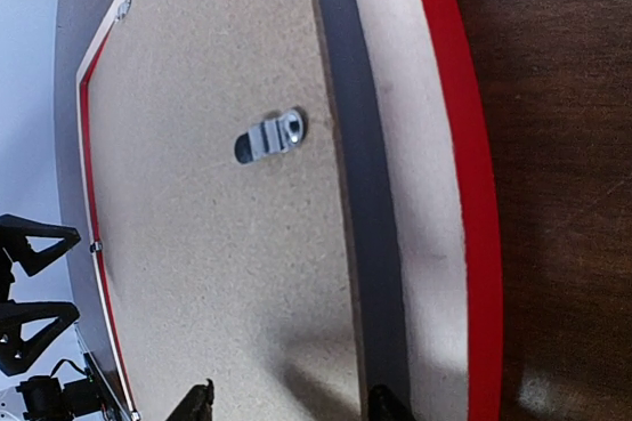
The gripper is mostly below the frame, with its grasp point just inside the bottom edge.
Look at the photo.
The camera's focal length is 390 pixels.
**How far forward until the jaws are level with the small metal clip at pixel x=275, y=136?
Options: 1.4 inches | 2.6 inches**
1.4 inches

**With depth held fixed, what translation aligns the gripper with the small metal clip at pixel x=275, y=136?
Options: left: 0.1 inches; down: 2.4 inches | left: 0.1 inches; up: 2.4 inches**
left: 0.1 inches; up: 2.4 inches

